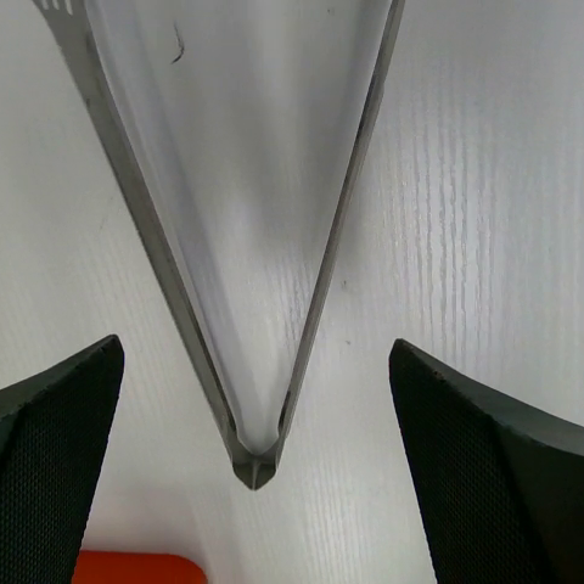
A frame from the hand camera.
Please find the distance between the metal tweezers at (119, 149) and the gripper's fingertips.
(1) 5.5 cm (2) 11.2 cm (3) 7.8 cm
(2)
